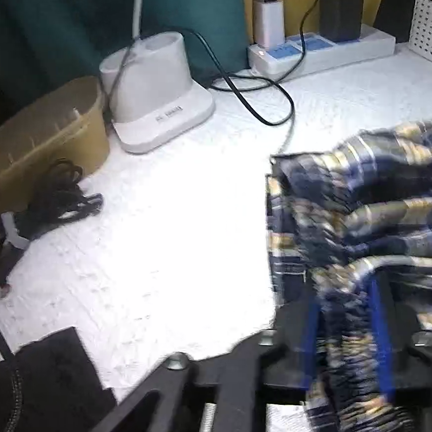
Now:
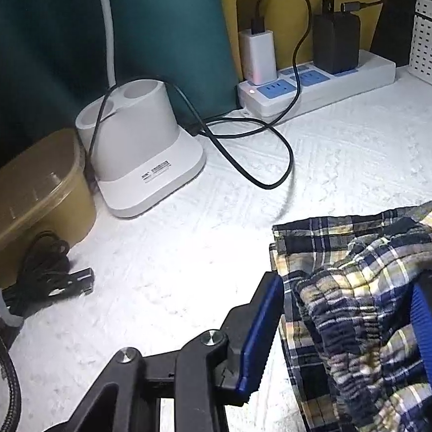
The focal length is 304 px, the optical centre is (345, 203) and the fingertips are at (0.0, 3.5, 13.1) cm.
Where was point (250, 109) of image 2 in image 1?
[258, 68]
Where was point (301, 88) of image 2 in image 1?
[306, 52]
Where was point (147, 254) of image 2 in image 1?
[155, 183]
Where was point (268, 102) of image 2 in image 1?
[275, 61]
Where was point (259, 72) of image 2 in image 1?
[268, 36]
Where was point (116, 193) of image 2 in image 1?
[131, 132]
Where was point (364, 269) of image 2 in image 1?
[336, 153]
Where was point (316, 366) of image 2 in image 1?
[298, 276]
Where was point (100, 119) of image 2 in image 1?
[123, 65]
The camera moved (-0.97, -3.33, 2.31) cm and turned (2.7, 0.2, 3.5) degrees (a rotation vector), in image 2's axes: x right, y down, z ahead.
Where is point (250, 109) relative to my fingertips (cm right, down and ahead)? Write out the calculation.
Match in image 1: (258, 68)
Lens distortion: too large to triangulate
Estimated depth ≈ 29.1 cm
Right of the camera ≈ -9.7 cm
Down from the camera ≈ -9.6 cm
Offset = (right, down, depth) − fingertips = (-9.7, -9.6, 29.1) − (0.0, 3.5, 13.1) = (-9.7, -13.1, 16.0) cm
Is that point where the fingertips would close? no
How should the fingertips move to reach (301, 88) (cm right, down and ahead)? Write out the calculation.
Match in image 1: (306, 52)
Lens distortion: too large to triangulate
Estimated depth ≈ 29.1 cm
Right of the camera ≈ -4.4 cm
Down from the camera ≈ -11.7 cm
Offset = (right, down, depth) − fingertips = (-4.4, -11.7, 29.1) − (0.0, 3.5, 13.1) = (-4.4, -15.2, 16.0) cm
Is that point where the fingertips would close? no
